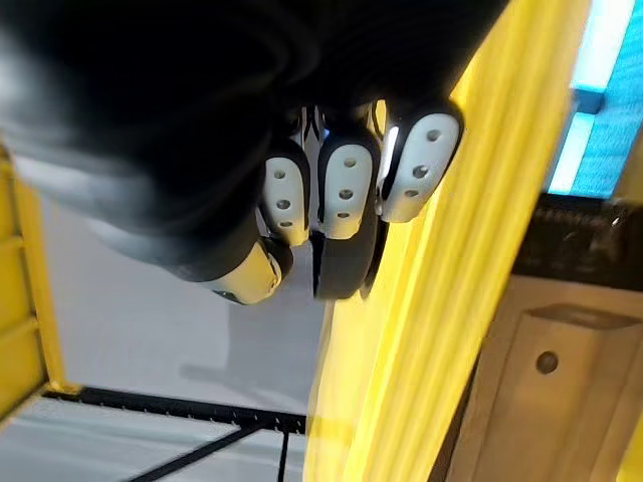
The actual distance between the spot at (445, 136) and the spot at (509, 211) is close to 134mm.
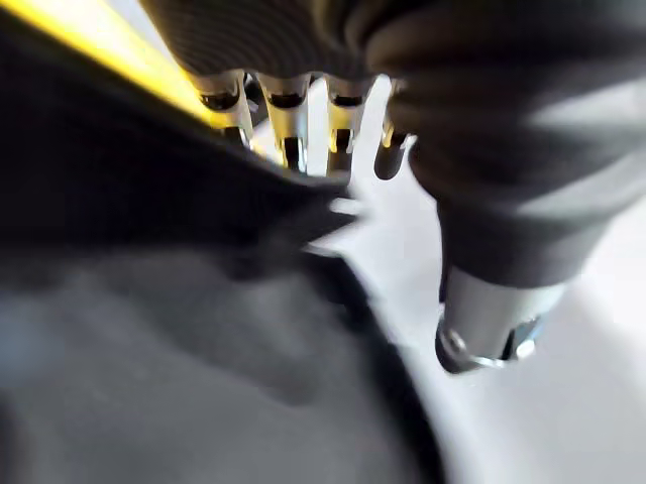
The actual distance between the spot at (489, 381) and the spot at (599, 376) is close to 161mm.
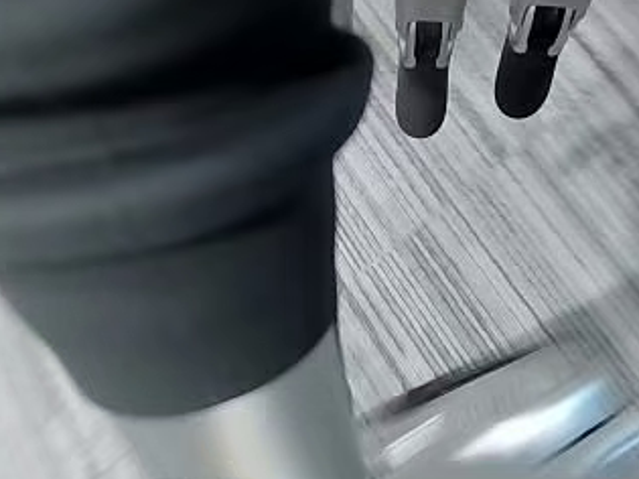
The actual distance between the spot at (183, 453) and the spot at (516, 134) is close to 485mm.
